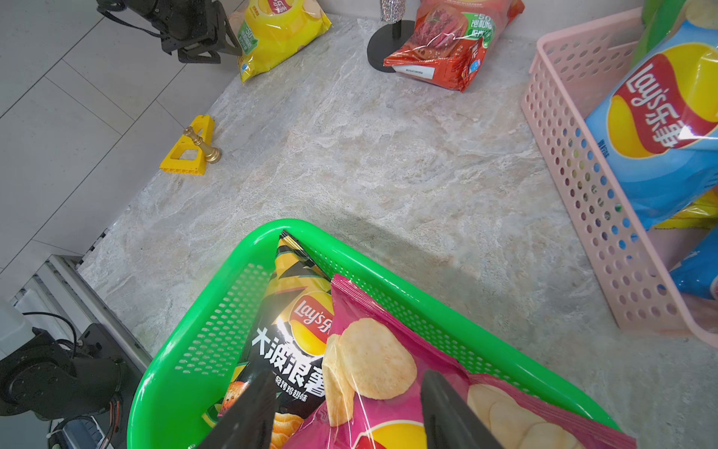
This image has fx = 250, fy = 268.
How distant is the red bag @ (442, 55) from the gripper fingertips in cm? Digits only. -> 42.4
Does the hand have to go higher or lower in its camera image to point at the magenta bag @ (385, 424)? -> down
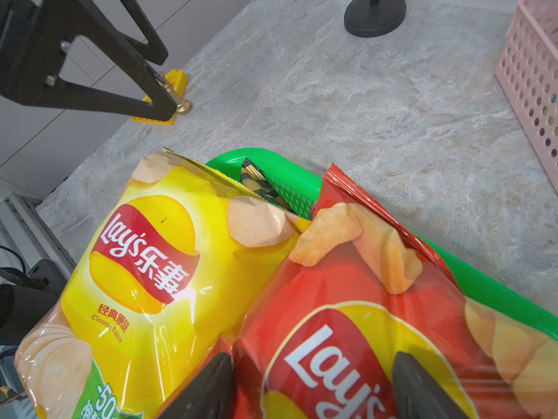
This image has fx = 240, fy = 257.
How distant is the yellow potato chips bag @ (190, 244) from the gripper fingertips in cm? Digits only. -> 9.6
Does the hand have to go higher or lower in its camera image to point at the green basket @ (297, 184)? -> up
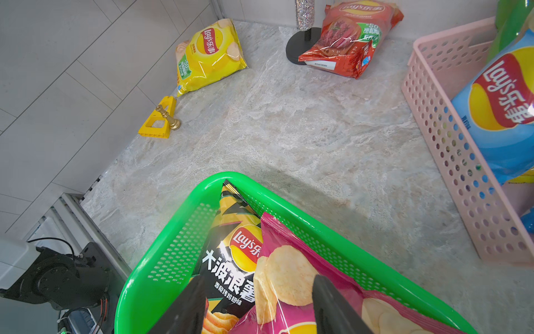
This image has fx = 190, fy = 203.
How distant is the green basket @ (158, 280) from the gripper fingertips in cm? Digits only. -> 27.2
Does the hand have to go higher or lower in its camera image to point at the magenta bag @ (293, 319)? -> down
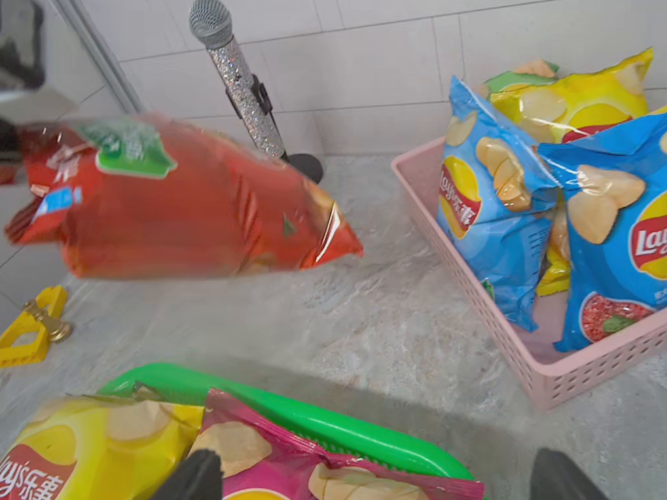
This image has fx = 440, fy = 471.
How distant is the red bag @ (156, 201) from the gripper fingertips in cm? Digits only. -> 14.7
